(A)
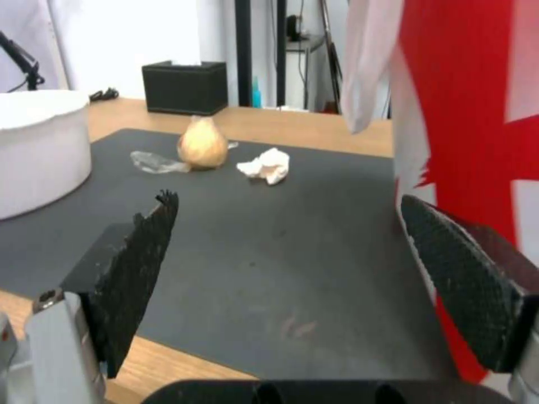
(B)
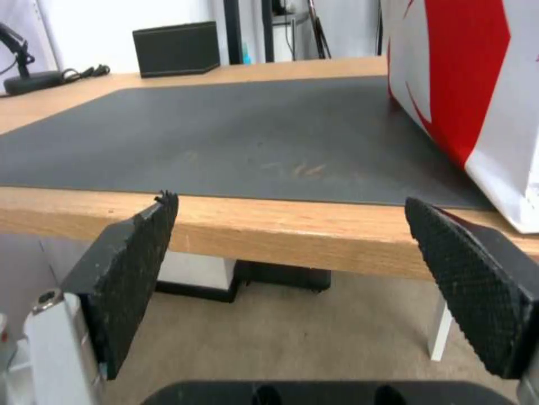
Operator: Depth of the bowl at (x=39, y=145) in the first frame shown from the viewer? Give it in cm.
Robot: 35.1 cm
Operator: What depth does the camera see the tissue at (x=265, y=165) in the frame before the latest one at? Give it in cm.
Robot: 42.8 cm
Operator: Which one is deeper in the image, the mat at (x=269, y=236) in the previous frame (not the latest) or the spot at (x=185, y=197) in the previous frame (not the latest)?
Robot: the spot at (x=185, y=197) in the previous frame (not the latest)
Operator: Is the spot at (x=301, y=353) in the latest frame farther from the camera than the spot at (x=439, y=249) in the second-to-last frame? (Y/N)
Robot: Y
